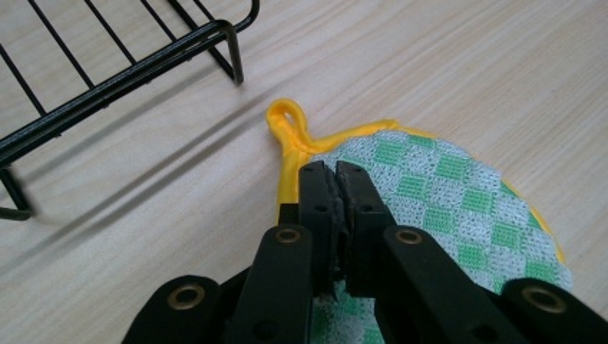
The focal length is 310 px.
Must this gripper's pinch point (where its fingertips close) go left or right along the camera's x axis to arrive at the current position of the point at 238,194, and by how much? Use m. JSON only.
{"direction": "left", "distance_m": 0.039}

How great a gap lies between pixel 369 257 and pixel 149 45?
0.493ft

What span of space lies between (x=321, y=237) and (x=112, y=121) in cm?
12.2

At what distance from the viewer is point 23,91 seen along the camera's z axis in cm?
14.6

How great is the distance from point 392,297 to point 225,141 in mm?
104

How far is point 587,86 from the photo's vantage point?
169 millimetres

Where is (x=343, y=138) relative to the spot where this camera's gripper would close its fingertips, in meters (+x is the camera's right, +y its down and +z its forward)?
(0.008, -0.023, 0.025)

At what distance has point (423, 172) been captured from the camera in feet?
0.411

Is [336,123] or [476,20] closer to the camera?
[336,123]

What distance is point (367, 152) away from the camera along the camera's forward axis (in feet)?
0.421

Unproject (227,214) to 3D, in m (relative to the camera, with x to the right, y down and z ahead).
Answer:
(-0.034, 0.018, 0.137)

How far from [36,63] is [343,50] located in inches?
6.00

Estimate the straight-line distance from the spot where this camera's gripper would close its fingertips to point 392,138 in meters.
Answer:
0.038

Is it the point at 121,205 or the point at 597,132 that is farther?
the point at 597,132

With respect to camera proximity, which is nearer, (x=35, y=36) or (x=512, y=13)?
(x=35, y=36)

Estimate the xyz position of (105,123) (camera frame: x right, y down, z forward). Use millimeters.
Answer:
(-93, -23, 145)

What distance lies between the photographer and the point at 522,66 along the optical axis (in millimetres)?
170

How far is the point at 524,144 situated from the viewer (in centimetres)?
15.6

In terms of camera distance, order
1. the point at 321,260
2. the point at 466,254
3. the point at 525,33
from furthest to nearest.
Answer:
the point at 525,33 > the point at 466,254 > the point at 321,260

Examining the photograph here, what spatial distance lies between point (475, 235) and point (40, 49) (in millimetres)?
216

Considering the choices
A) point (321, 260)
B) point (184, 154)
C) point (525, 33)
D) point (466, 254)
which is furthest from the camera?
point (525, 33)

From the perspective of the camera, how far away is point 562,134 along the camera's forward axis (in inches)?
6.28

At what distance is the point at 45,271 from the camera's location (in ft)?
0.411

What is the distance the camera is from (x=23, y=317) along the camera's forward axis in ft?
0.395

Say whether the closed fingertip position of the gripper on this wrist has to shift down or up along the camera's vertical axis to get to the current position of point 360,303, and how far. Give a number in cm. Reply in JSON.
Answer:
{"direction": "down", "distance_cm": 3.2}

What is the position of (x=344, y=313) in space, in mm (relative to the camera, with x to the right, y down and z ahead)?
(12, 42, 92)

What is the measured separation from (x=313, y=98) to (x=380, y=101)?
0.034 metres
